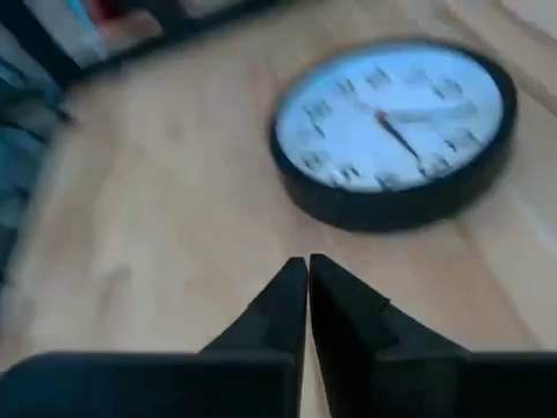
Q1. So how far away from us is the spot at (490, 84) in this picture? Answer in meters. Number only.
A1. 0.305

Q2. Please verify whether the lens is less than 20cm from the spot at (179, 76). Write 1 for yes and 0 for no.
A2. 0

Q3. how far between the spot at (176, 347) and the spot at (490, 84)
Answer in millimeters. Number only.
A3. 322

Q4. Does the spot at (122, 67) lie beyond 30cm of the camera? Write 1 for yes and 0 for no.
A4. 1

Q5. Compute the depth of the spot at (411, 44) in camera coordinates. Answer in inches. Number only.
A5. 14.5

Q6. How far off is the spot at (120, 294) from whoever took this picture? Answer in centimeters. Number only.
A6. 33.0

